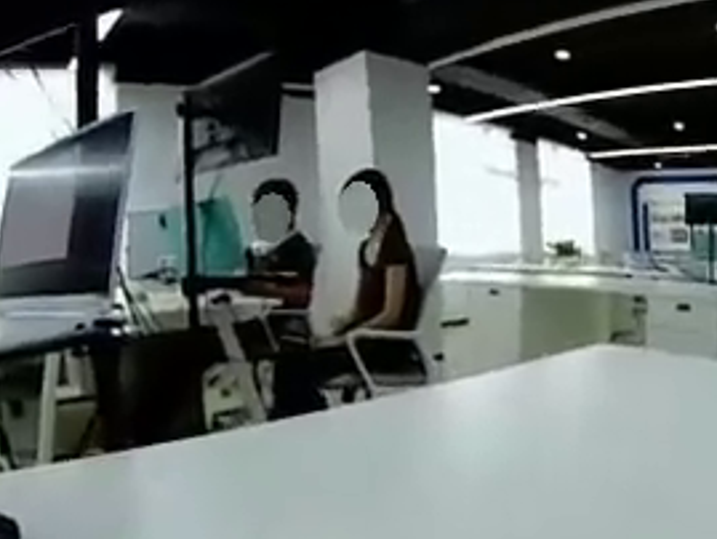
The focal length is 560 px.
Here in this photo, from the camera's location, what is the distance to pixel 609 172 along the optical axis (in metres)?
5.76

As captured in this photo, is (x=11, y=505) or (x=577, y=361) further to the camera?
(x=577, y=361)

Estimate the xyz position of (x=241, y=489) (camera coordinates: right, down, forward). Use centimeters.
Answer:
(-9.3, 17.8, 42.4)

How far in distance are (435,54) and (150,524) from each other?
15.009 feet

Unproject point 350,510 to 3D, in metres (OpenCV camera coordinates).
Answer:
(-0.003, 0.173, 0.380)

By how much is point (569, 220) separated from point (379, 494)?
18.628 ft

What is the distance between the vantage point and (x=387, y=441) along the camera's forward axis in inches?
21.63

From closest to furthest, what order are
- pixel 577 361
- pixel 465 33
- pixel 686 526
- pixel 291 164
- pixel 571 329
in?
pixel 686 526 → pixel 577 361 → pixel 571 329 → pixel 465 33 → pixel 291 164

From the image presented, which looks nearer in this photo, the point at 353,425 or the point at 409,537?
the point at 409,537

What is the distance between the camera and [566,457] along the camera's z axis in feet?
1.54

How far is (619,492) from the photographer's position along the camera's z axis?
1.249ft

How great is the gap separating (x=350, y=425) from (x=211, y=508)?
24.9 cm

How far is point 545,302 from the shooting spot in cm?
330.9

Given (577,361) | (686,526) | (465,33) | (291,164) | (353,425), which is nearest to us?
(686,526)

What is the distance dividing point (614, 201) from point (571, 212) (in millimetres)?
629

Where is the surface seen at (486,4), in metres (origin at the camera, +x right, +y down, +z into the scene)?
(0.943, -1.901, 3.637)

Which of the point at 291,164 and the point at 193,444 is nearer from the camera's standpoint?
the point at 193,444

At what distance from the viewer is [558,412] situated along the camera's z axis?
2.037 feet

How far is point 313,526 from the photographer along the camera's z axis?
354 millimetres

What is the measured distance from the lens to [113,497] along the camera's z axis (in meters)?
0.40

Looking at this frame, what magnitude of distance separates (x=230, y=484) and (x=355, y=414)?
24.0 centimetres

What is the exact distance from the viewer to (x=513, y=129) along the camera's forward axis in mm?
5573

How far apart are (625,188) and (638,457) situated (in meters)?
6.11
